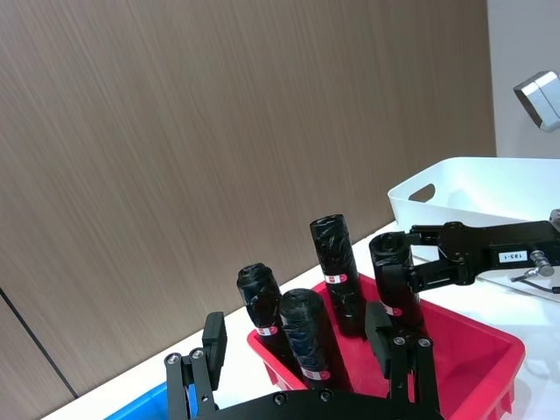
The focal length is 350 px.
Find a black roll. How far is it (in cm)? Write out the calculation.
Position in the image: (306, 342)
Edges: (291, 350), (335, 335)
Size in pixels = √((335 - 291)² + (350 - 335)²) = 46 px
True size ≈ 4.2 cm
Distance = focal length × true size / size in pixels = 350 × 4.2 / 46 = 32.0 cm
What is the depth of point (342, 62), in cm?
61.7
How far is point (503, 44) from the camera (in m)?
0.755
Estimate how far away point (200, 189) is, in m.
0.546
